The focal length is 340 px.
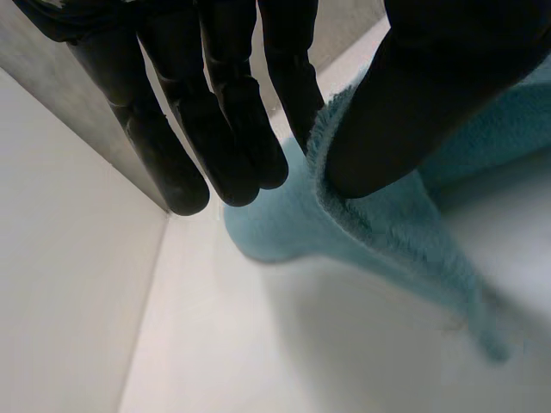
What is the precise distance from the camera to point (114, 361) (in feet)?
1.09

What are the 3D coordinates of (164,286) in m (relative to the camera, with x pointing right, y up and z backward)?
(-0.140, -0.097, -0.419)

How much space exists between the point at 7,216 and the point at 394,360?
0.40 m

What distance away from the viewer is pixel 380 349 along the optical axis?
0.17m

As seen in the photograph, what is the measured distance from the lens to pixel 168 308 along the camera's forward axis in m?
0.36

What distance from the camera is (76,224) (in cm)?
43.3

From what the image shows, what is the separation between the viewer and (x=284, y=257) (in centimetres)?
27.6

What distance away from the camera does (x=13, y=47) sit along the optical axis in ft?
1.78

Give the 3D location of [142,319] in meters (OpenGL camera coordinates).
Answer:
(-0.158, -0.131, -0.397)

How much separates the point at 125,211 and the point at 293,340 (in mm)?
437

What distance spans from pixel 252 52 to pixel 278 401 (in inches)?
22.81

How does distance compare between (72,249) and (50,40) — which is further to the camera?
(50,40)

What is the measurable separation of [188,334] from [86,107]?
0.49 metres

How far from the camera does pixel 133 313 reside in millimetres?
397

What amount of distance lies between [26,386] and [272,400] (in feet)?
0.68

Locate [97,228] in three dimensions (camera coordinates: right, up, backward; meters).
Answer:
(-0.245, -0.026, -0.461)

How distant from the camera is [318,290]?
22.5cm

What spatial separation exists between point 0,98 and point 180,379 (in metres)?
0.49

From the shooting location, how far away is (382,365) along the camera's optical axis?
16.2 cm

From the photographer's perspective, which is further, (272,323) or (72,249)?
(72,249)

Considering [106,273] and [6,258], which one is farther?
[106,273]

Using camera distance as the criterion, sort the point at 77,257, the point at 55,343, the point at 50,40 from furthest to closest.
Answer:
1. the point at 50,40
2. the point at 77,257
3. the point at 55,343

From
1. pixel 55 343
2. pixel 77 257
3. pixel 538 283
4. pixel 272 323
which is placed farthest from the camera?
pixel 77 257
